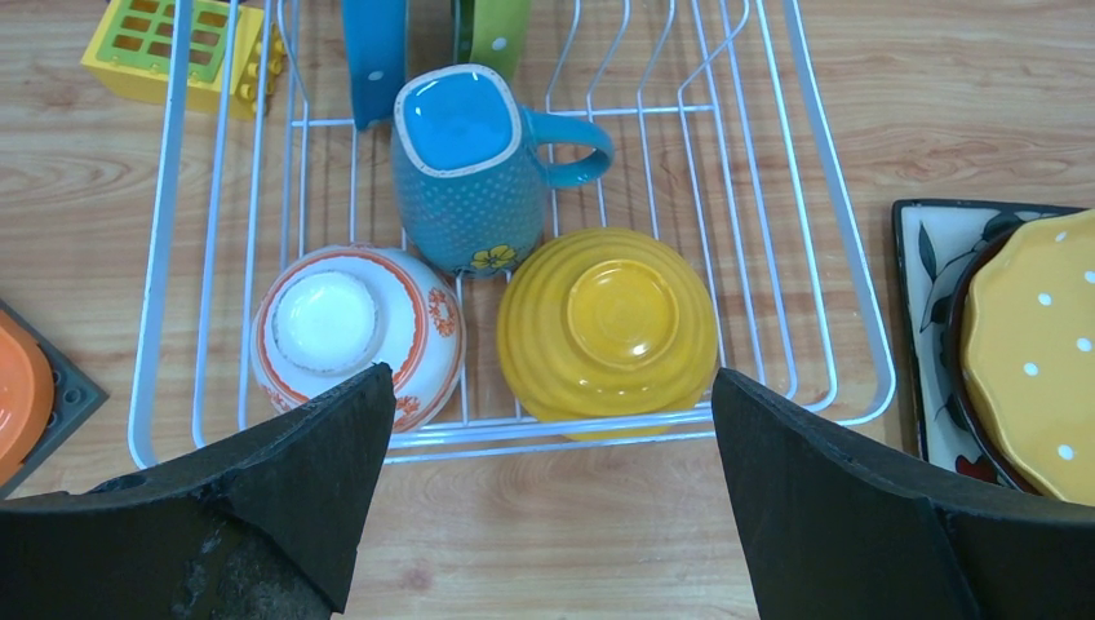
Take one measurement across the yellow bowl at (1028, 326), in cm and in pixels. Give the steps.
Physical span: about 14.9 cm
Edges: (1028, 224), (1028, 478)
Span in pixels = 478 - 224 = 254 px
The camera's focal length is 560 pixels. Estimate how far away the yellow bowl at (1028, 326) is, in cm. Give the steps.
Distance = focal length * physical span / span in pixels = 560 * 14.9 / 254 = 32.9 cm
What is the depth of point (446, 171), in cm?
22.4
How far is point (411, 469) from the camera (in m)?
0.320
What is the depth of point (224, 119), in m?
0.293
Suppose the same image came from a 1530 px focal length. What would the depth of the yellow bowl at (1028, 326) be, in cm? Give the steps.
Distance = focal length * physical span / span in pixels = 1530 * 14.9 / 254 = 89.8 cm
